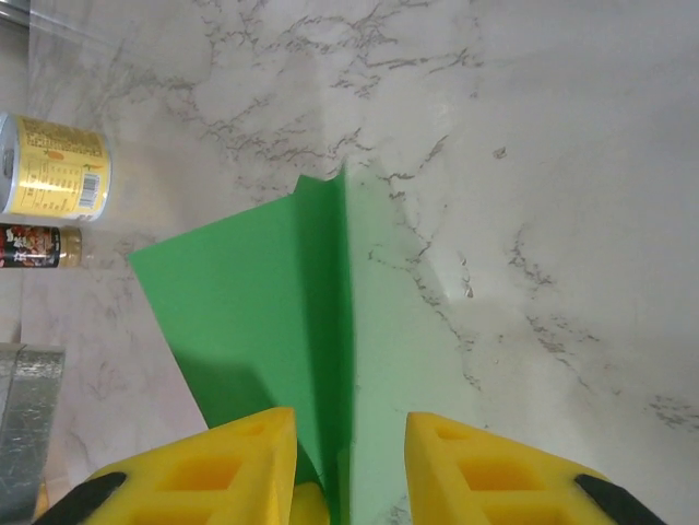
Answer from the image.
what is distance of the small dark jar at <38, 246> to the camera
From the lens, the small dark jar at <38, 246> is about 35.4 cm away.
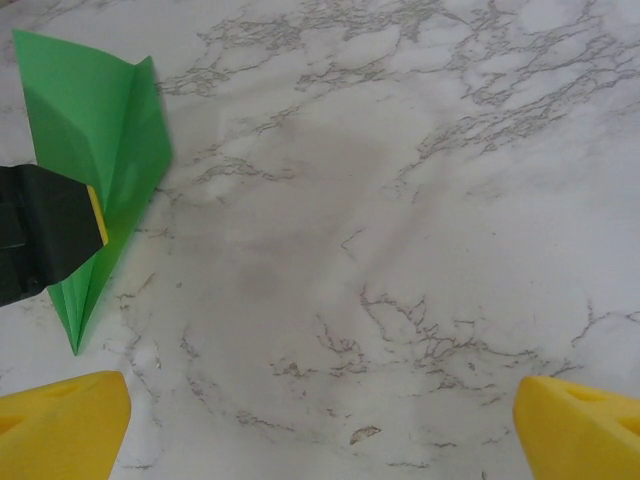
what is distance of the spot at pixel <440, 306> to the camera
From the lens, the spot at pixel <440, 306> is about 17.5 cm away.
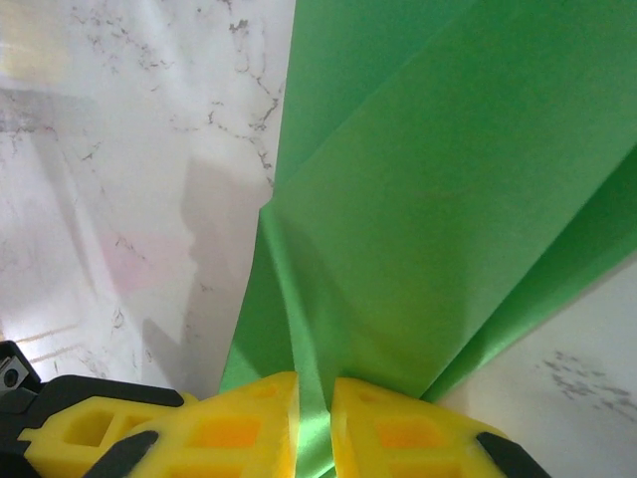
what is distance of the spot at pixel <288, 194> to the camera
From the lens, the spot at pixel <288, 194> is about 8.6 cm away.
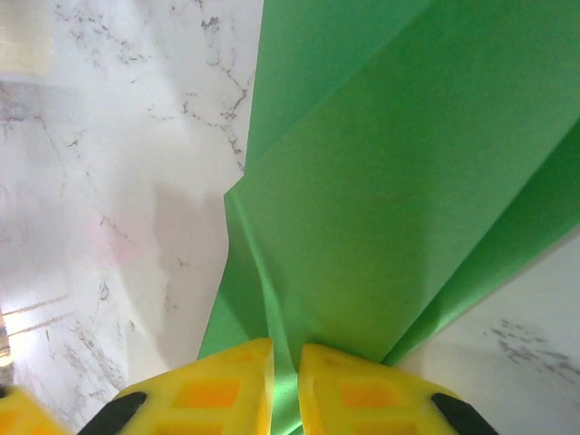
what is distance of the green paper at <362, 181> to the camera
From the lens, the green paper at <362, 181> is about 6.9 cm away.
